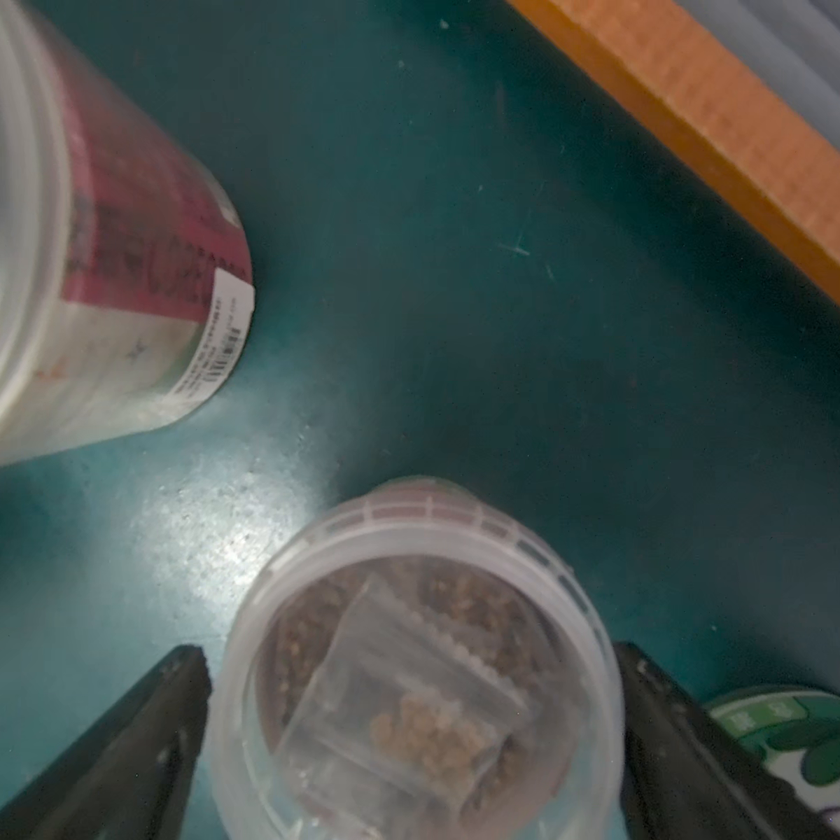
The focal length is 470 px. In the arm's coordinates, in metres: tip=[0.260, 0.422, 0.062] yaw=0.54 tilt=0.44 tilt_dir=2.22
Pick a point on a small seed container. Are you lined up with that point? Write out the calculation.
Small seed container: at (417, 668)
Where the gripper would land: (398, 676)
Gap right in the picture ≈ 0.003 m
Gap up in the picture ≈ 0.011 m
Picture right, in the arm's axes = (cos(yaw), sin(yaw)) = (cos(0.54), sin(0.54)) = (0.858, 0.514)
Picture up, in the arm's axes = (-sin(yaw), cos(yaw)) = (-0.514, 0.858)
Move = gap right × picture right + gap up × picture up = 0.003 × (0.858, 0.514) + 0.011 × (-0.514, 0.858) = (-0.003, 0.011) m
Target = tip + move = (0.260, 0.422) + (-0.003, 0.011) = (0.257, 0.433) m
Length of the move = √((-0.003)² + 0.011²) = 0.011 m
Lined up (within 0.02 m)? 0.011 < 0.02, so yes
